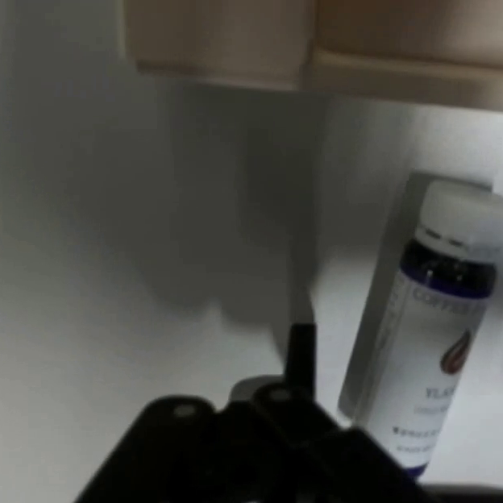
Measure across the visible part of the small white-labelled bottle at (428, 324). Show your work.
Actual size ~ 2.3 cm
Opposite edges: (386, 309), (472, 341)
Size in the image = sqrt((472 - 386)**2 + (341 - 309)**2) = 92 px
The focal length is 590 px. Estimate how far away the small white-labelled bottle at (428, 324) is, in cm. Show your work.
Distance = focal length * actual size / size in the image = 590 * 2.3 / 92 = 14.8 cm
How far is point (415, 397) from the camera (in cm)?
15.1
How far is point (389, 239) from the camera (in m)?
0.15
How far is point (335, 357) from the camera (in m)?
0.17
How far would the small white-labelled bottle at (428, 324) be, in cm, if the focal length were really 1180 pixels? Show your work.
Distance = focal length * actual size / size in the image = 1180 * 2.3 / 92 = 29.5 cm
